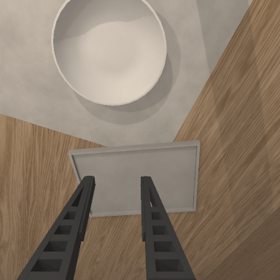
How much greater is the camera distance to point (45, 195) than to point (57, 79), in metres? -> 0.167 metres
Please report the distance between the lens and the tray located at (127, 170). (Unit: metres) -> 0.519 metres
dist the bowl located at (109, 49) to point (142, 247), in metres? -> 0.590 metres
